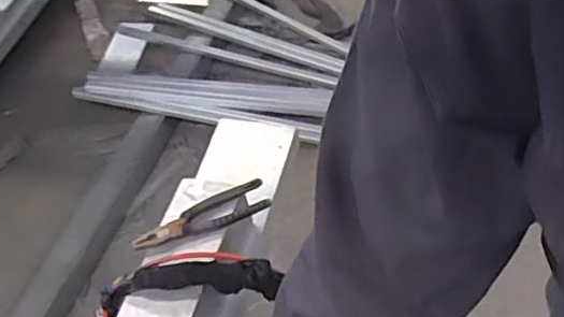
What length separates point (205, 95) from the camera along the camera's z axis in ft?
6.16

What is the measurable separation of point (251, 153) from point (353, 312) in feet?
2.33

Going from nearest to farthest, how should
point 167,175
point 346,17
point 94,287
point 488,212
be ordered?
point 488,212 → point 94,287 → point 167,175 → point 346,17

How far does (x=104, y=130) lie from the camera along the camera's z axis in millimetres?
1952

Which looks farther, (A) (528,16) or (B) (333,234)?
(B) (333,234)

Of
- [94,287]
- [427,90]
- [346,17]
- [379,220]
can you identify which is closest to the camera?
[427,90]

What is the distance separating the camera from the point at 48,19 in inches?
89.49

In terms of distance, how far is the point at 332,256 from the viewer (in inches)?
16.88

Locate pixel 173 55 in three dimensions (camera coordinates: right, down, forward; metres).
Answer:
(-0.318, -0.309, 2.016)

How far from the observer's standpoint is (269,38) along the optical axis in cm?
203.1

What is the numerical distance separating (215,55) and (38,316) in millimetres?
887

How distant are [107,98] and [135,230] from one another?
0.41 m

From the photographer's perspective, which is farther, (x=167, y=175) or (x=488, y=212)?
(x=167, y=175)

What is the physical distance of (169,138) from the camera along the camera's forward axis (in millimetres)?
1807

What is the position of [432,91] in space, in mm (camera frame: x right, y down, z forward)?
(67, -30, 277)

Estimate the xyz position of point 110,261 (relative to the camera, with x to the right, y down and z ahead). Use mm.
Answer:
(-422, 260, 1665)

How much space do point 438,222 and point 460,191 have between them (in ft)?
0.08

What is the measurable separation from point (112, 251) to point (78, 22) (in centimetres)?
95.5

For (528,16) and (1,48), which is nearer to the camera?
(528,16)

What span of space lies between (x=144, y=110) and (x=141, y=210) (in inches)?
11.65

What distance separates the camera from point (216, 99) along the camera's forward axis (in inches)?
73.23

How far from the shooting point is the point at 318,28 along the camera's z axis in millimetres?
2023

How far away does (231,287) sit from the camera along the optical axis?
2.912 feet
